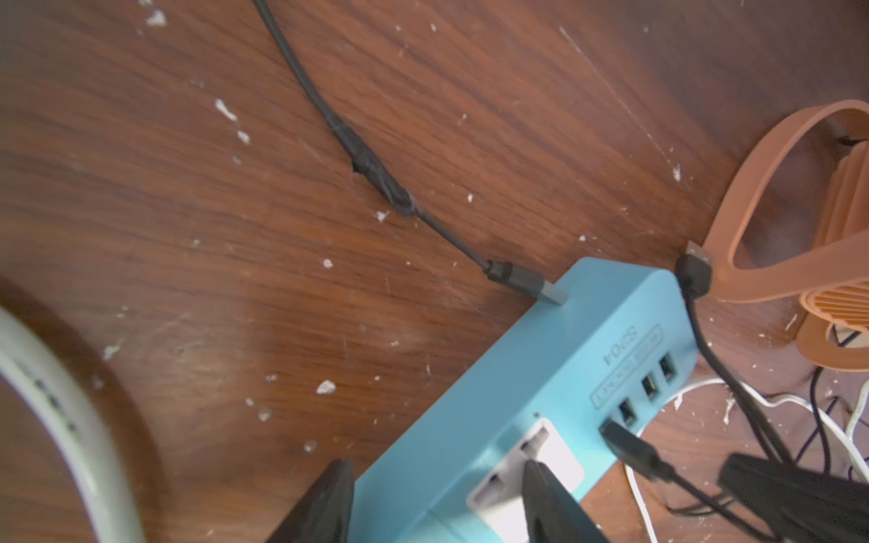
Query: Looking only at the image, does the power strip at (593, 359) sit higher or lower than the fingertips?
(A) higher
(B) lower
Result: A
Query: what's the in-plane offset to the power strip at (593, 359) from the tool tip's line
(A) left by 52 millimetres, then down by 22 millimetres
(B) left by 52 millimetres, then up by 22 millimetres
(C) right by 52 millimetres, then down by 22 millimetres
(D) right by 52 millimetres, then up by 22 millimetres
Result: D
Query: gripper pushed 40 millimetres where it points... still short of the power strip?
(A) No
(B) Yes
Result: A
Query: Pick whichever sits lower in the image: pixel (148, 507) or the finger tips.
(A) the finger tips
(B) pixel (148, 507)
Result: B
